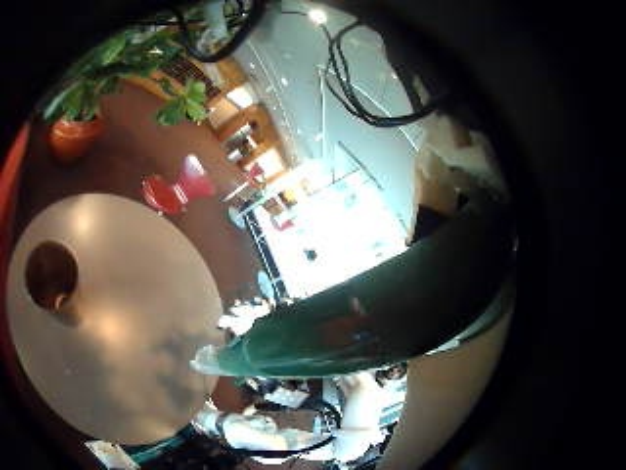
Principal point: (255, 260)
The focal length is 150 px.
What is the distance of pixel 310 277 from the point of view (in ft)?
11.190

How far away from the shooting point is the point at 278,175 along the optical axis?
5616mm

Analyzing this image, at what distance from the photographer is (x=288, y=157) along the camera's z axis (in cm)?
516.8

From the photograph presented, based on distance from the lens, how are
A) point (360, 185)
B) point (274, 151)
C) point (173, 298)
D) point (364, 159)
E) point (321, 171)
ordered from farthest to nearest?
point (274, 151)
point (321, 171)
point (360, 185)
point (364, 159)
point (173, 298)

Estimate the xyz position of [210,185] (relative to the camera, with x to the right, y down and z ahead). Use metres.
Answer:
(-0.417, -0.696, 1.229)

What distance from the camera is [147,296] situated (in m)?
0.431

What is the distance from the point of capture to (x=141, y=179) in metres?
1.464

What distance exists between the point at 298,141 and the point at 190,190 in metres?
5.490

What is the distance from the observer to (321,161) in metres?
4.106

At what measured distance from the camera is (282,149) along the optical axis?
5.043 m

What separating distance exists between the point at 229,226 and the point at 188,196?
5.369ft

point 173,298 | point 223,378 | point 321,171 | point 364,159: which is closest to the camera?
point 173,298

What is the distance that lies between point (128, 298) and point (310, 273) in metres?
3.517

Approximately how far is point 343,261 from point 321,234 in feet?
3.931

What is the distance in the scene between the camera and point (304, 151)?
4.643 meters

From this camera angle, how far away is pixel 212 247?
7.154 ft

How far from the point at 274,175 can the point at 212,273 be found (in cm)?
550.3

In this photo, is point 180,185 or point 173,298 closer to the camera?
point 173,298

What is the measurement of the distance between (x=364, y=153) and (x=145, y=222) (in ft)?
11.720

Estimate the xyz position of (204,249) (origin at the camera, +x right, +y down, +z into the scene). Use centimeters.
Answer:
(-72.8, -15.2, 201.7)

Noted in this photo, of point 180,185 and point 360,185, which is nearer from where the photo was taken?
point 180,185

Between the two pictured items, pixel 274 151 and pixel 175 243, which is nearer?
pixel 175 243

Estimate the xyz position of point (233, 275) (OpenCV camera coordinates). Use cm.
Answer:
(-34.9, 23.8, 232.5)
